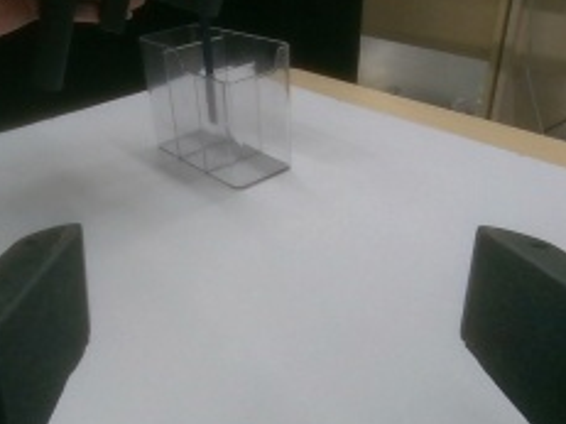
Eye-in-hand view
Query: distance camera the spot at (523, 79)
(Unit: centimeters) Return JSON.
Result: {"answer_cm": 177.9}
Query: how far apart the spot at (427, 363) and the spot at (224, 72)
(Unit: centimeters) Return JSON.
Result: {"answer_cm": 27.6}
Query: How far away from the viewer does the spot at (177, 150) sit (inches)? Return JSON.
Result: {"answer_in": 18.0}
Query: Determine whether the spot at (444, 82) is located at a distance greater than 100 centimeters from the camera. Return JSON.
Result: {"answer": true}
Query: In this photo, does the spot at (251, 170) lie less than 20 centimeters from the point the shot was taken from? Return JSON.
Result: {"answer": false}
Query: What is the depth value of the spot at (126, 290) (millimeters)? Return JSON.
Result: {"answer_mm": 310}
